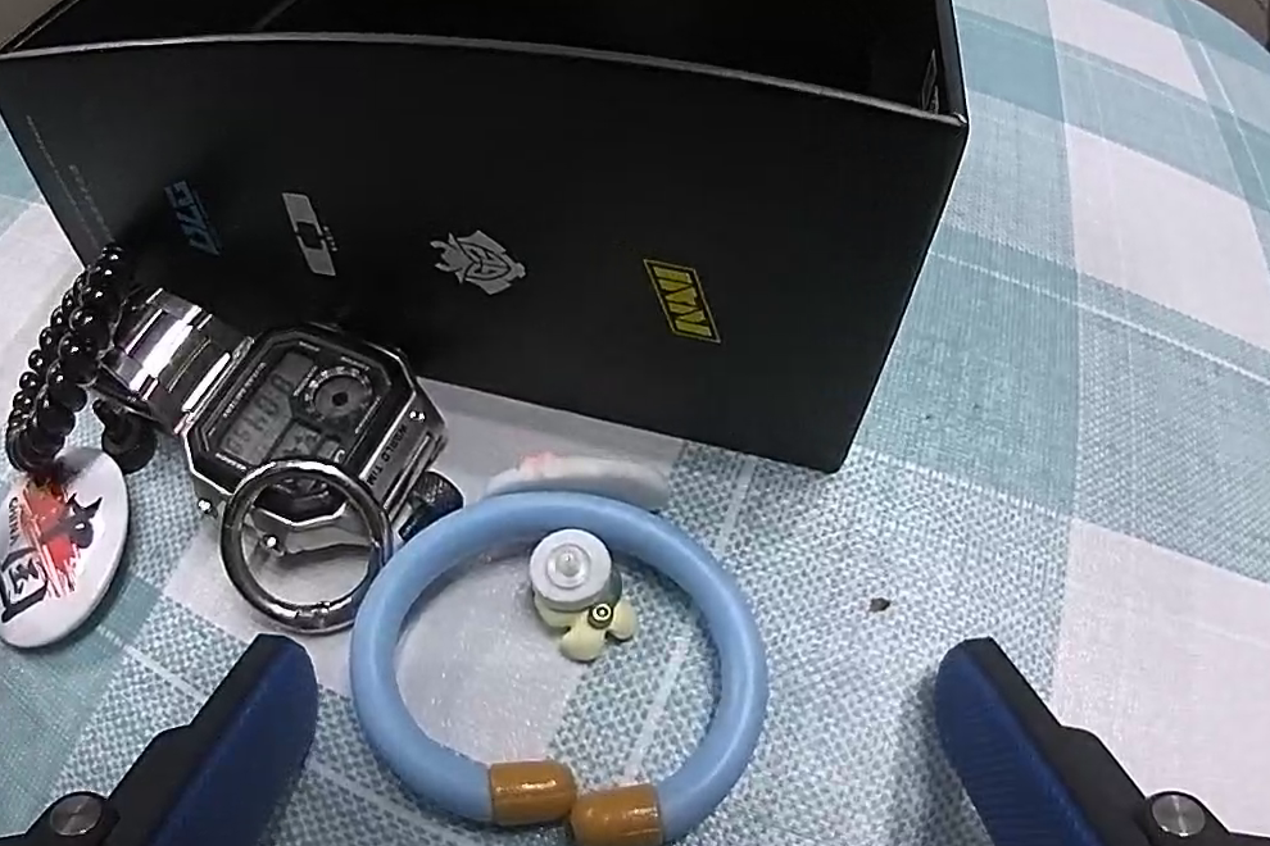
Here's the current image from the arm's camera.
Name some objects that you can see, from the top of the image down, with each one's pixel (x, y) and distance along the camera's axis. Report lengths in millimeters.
silver digital watch: [300, 440]; 125 mm
small turtle figurine: [577, 590]; 114 mm
silver metal ring: [332, 615]; 117 mm

